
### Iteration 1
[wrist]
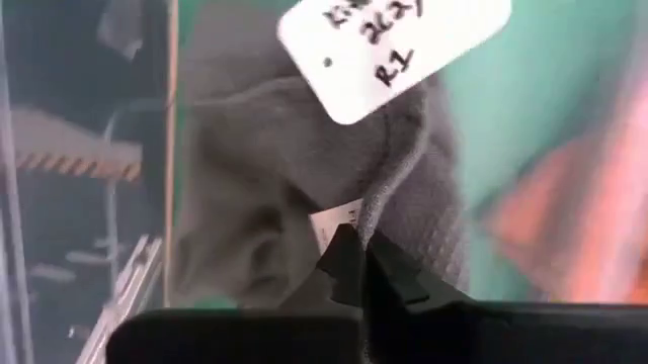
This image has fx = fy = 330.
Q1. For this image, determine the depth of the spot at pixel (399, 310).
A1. around 0.063 metres


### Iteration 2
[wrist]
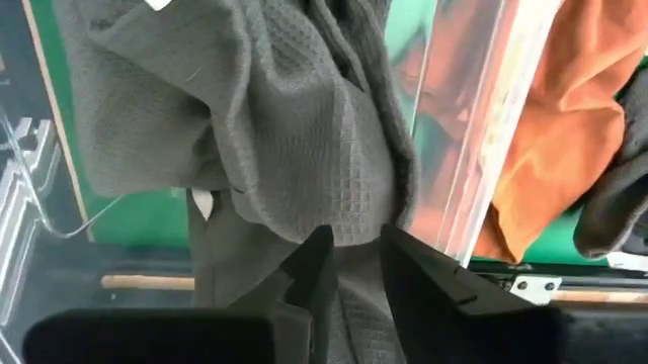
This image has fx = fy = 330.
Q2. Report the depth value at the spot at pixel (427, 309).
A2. around 0.069 metres

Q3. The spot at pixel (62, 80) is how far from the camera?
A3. around 0.224 metres

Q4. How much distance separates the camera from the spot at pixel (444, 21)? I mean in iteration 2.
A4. around 0.209 metres


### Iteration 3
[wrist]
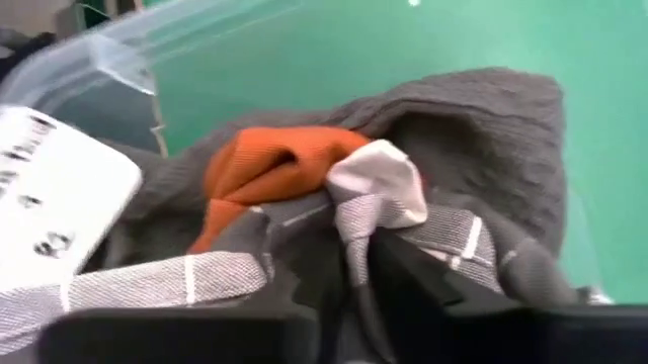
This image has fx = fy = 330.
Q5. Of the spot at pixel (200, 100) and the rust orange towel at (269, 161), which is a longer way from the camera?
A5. the spot at pixel (200, 100)

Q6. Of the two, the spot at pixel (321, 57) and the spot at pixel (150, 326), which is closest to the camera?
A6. the spot at pixel (150, 326)


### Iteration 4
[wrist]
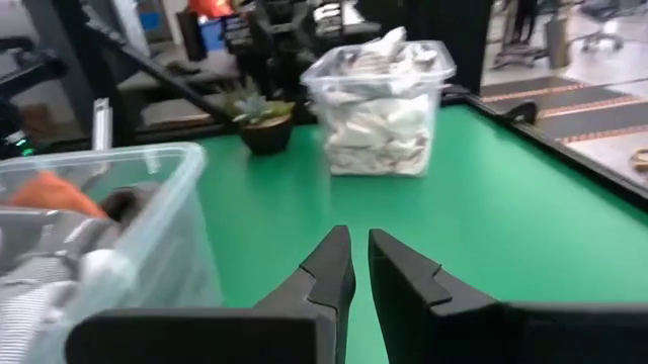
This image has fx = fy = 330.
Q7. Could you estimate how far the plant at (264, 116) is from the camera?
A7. around 0.556 metres

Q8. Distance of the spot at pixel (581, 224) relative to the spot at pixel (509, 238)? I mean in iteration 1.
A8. around 0.045 metres

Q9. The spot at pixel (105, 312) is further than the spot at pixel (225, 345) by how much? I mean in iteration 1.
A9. around 0.265 metres

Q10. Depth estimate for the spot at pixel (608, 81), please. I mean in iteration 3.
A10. around 0.182 metres

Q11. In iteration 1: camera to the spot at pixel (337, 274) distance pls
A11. around 0.070 metres

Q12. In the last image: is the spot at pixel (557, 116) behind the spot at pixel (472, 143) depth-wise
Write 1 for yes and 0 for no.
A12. 1

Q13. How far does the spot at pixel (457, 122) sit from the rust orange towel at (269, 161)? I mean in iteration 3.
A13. around 0.062 metres

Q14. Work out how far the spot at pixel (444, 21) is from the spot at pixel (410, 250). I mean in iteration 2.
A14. around 0.182 metres

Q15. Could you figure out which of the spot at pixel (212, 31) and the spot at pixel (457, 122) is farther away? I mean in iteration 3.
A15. the spot at pixel (212, 31)

